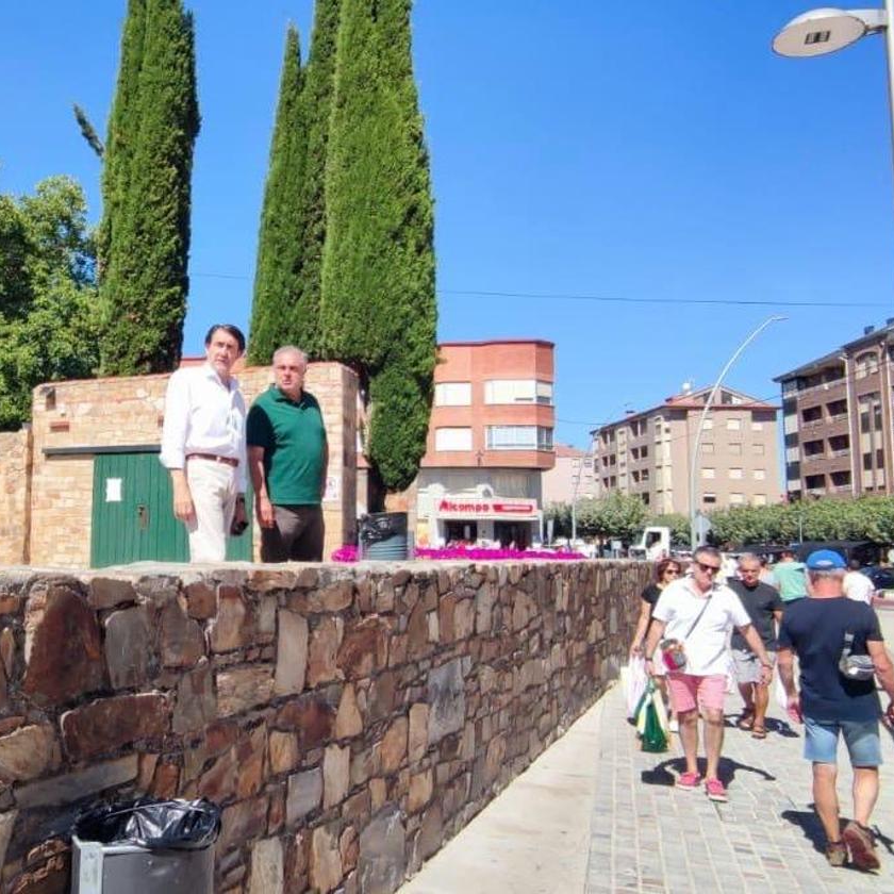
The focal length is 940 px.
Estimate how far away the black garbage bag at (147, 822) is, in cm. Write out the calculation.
Edges: (74, 825), (222, 825)
Actual size ≈ 36.0 cm
Apparent size = 222 − 74 = 148 px
Distance = focal length × actual size ÷ apparent size = 940 × 36.0 ÷ 148 = 228.6 cm
